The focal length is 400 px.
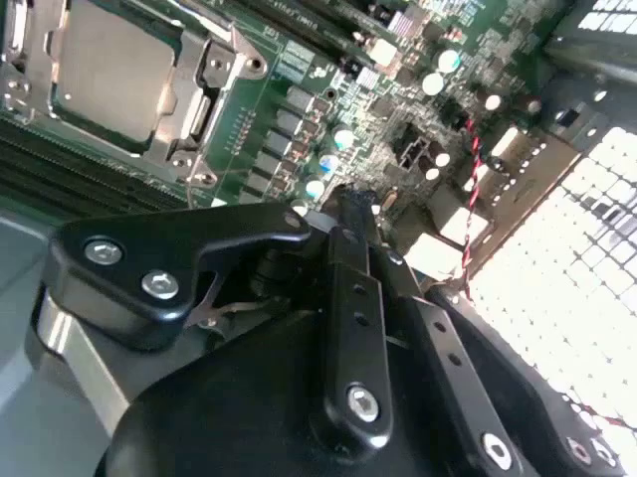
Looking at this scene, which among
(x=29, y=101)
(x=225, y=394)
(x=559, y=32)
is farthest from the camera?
(x=29, y=101)

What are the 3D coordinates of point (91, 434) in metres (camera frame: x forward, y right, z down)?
(0.139, -0.081, 0.071)

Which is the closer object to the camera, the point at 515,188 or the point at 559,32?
the point at 559,32

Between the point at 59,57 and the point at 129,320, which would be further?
the point at 59,57

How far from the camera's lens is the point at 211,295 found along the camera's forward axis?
0.323 feet

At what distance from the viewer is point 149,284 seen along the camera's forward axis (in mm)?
70

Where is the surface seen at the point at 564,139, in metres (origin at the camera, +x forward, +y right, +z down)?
(0.168, 0.106, -0.042)

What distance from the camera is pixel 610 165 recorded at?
17.1 centimetres

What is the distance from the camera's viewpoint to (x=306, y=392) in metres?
0.070

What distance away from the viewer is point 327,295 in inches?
3.53

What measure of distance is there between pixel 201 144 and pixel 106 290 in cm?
11.7

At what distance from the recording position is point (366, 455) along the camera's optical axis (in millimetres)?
60

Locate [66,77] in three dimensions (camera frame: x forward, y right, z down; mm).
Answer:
(160, -104, -66)

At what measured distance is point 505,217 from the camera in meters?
0.190

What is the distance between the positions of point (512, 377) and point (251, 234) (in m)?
0.073

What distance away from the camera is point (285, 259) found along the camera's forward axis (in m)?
0.109

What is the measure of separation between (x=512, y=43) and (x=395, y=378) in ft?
0.451

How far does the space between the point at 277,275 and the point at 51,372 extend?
55 mm

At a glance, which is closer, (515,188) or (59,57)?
(59,57)

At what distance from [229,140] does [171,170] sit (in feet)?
0.103

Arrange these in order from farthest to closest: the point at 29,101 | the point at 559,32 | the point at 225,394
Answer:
the point at 29,101 → the point at 559,32 → the point at 225,394

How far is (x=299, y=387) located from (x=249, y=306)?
0.123 feet

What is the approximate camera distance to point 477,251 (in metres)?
0.199
